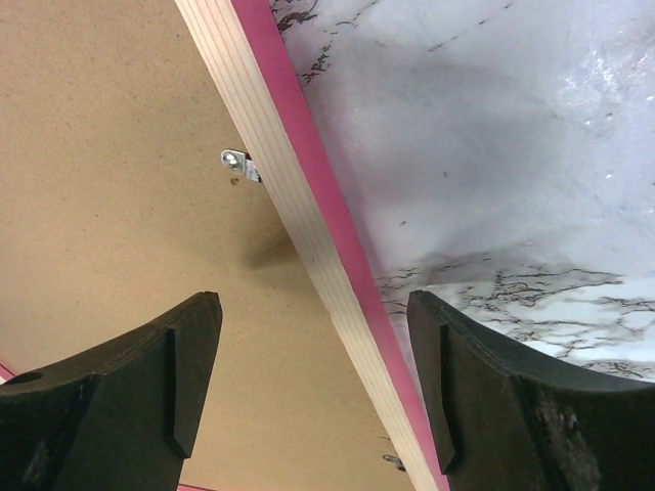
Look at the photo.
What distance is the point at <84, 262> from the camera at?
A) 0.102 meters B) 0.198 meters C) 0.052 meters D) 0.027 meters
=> B
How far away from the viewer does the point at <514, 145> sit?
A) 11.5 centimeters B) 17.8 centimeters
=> A
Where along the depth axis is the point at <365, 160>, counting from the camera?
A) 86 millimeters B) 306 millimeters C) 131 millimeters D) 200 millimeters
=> C
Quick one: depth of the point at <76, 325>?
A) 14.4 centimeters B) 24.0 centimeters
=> B
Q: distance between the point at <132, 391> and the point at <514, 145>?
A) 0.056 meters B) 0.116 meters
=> B
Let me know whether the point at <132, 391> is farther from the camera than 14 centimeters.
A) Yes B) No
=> B
